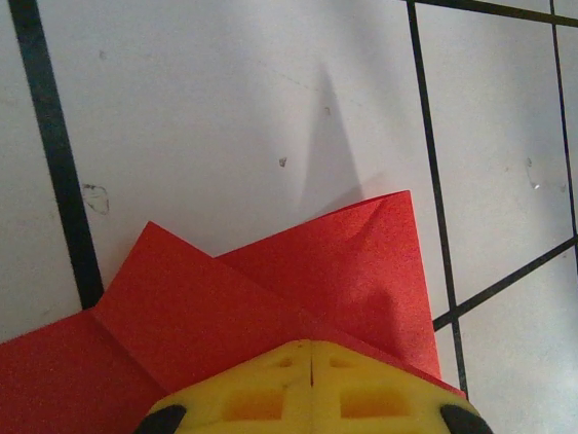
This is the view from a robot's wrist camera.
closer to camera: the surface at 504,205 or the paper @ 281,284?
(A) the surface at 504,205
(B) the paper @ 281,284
(B) the paper @ 281,284
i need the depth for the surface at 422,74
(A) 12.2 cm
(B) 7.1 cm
(A) 12.2 cm
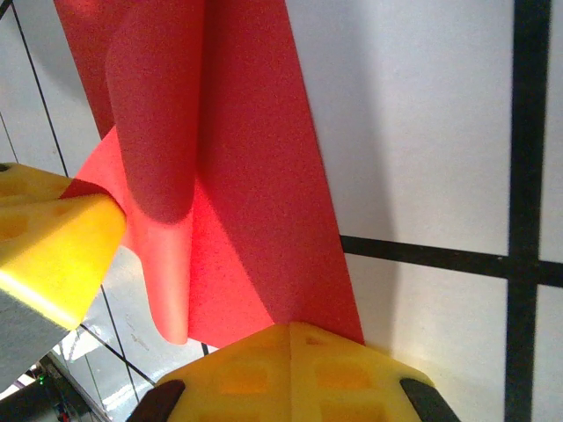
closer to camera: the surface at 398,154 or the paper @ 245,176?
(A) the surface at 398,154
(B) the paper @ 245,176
(A) the surface at 398,154
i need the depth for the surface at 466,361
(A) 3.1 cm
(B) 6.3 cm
(B) 6.3 cm
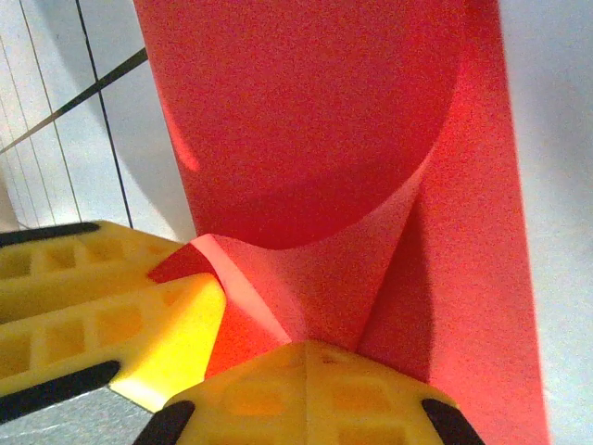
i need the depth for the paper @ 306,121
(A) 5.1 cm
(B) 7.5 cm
(B) 7.5 cm
